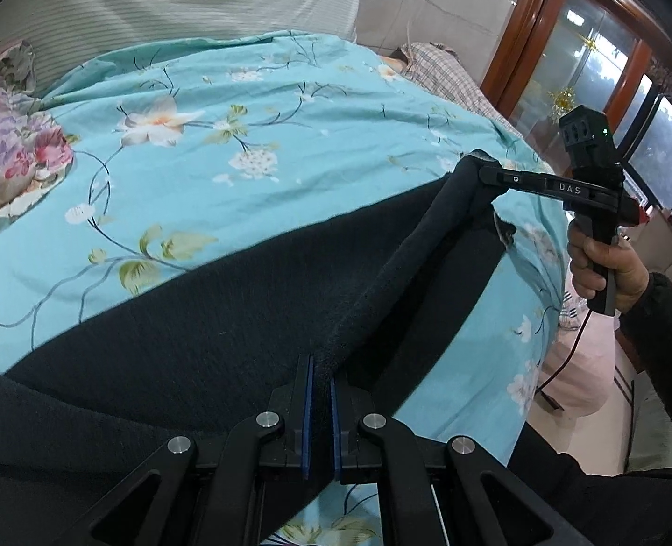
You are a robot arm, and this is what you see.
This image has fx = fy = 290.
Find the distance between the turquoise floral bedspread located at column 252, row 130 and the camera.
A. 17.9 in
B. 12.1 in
B.
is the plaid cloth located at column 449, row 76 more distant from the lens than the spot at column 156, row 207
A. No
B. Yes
B.
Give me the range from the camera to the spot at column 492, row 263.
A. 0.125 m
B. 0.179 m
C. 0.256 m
C.
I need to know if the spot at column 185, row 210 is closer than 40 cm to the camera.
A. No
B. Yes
B.
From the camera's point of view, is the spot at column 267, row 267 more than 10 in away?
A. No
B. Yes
A.
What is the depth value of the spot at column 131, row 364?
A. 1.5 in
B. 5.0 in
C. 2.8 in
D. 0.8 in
B.
